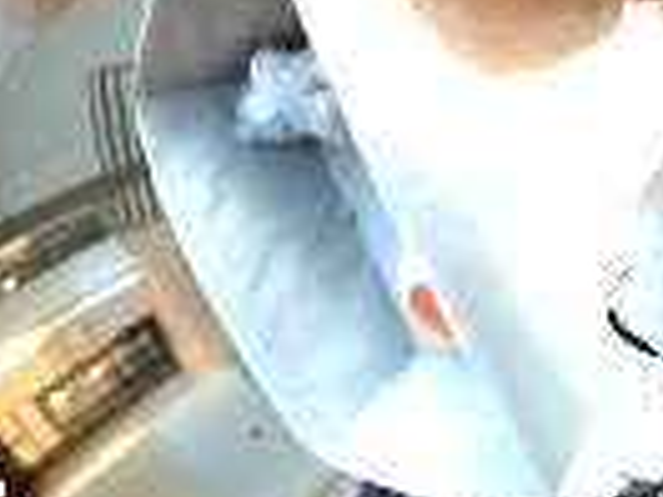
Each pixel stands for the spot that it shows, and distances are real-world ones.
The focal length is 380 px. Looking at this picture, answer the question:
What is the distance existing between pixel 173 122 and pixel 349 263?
0.645 feet

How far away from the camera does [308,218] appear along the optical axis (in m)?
0.365

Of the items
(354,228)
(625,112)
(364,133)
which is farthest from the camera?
(354,228)

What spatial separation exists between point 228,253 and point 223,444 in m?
4.140

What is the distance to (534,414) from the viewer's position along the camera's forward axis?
0.425 ft

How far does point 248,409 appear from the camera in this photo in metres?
4.134

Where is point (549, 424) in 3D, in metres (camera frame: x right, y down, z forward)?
(0.085, 0.077, 0.134)

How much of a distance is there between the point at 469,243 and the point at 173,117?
0.285 m

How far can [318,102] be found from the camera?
0.252 m

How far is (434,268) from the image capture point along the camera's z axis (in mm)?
119

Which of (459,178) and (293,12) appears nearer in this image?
(459,178)

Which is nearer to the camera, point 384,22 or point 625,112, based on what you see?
point 384,22

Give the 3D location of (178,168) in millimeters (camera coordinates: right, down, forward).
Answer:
(-128, -62, 323)

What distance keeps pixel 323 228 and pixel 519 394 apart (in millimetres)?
265

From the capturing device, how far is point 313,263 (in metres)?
0.358

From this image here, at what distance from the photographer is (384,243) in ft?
1.192

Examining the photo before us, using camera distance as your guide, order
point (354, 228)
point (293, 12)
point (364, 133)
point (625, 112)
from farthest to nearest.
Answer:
point (354, 228) → point (293, 12) → point (625, 112) → point (364, 133)

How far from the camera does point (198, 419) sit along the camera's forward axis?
417.7cm

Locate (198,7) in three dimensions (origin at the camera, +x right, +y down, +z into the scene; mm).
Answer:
(-106, -158, 248)

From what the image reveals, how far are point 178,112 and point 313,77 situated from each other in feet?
0.456

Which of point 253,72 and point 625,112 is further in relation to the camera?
point 253,72

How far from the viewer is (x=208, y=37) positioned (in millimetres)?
284

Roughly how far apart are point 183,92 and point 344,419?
307mm
